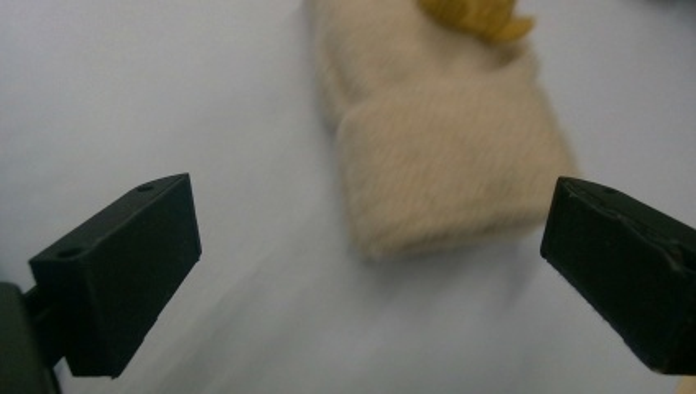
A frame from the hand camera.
<question>Give the depth of the cream glove seen at (444, 173) relative to the camera. [millimetres]</question>
<answer>Roughly 121 millimeters.</answer>
<question>depth check: point (593, 202) vs point (334, 209), which is farther</question>
<answer>Point (334, 209).</answer>
<question>depth from camera for point (368, 261)
[millimetres]</question>
<answer>Roughly 142 millimeters.</answer>
<question>Say the depth of point (619, 156). [millimetres]</question>
<answer>Roughly 172 millimeters.</answer>
<question>What's the range from the camera to point (599, 251)? [millimetres]</question>
<answer>Roughly 67 millimeters.</answer>
<question>Which sits further from the lens, point (215, 28) or point (237, 337)?</question>
<answer>Point (215, 28).</answer>
<question>What's the distance between the cream glove seen at (444, 173) and point (599, 251)? [millimetres]</question>
<answer>Roughly 59 millimeters.</answer>
